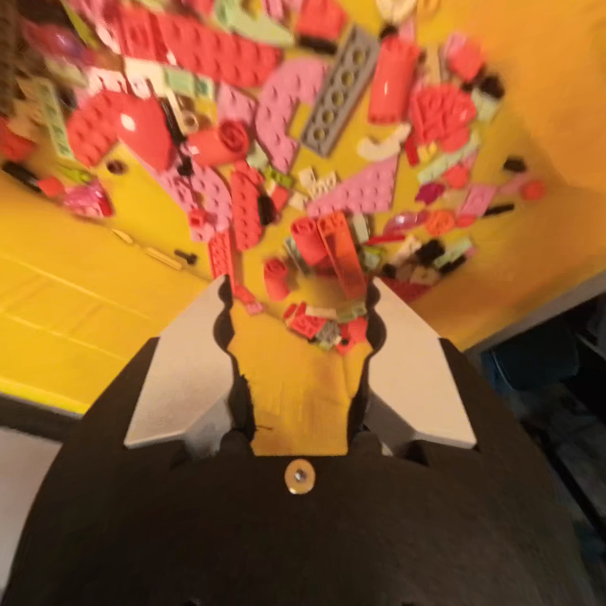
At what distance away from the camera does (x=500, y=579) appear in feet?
0.127

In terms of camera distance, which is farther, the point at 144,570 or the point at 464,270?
the point at 464,270

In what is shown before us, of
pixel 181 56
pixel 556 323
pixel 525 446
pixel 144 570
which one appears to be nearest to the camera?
pixel 144 570

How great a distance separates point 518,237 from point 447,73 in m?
0.096

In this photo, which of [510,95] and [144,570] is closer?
[144,570]

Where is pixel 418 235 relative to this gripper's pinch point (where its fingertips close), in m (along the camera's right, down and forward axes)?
(0.073, -0.028, 0.010)

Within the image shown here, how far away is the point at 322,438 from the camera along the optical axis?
17.0cm

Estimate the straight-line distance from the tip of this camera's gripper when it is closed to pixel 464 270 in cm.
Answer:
10.7

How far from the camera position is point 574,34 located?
0.079 metres

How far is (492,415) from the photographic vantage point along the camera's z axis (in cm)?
6.6

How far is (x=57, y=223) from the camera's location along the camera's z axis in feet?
0.472

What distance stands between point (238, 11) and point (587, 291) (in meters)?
0.276

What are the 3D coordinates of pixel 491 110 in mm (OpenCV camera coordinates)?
(88, -90, 119)

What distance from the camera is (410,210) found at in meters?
0.152

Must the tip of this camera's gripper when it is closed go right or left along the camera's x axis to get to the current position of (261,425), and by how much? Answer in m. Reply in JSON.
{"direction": "left", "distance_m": 0.025}

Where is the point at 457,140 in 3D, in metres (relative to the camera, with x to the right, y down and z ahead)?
(0.075, -0.079, 0.124)

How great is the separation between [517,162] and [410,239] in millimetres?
62

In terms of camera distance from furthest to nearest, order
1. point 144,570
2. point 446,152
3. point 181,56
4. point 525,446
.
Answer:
point 446,152, point 181,56, point 525,446, point 144,570

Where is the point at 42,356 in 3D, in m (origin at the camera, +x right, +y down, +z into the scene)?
(-0.110, 0.023, 0.107)

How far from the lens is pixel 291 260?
0.572 feet

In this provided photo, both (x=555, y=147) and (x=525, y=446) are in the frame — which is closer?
(x=525, y=446)

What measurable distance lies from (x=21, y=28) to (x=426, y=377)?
207 millimetres

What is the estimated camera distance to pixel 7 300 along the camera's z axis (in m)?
0.111

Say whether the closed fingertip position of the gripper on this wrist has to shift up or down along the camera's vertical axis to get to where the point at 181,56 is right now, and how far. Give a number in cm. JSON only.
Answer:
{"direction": "up", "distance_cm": 8.8}

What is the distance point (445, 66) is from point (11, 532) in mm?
2680

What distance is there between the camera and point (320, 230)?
0.475 feet

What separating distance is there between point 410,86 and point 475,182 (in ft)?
0.208
